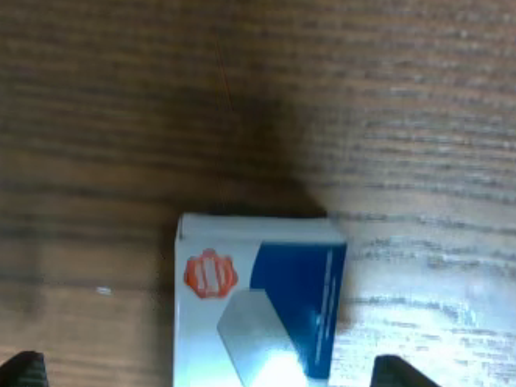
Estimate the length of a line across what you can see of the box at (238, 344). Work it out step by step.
Real span: about 2.8 cm
Opposite edges: (174, 343), (330, 346)
Apparent span = sqrt((330 - 174)^2 + (346 - 343)^2) = 156 px
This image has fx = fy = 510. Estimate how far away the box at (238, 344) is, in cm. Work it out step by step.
Distance = focal length * real span / apparent span = 510 * 2.8 / 156 = 9.2 cm
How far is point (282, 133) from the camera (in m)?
0.10
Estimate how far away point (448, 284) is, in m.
0.10
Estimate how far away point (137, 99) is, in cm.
9.7
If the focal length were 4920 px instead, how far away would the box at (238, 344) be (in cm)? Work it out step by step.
Distance = focal length * real span / apparent span = 4920 * 2.8 / 156 = 88.3 cm
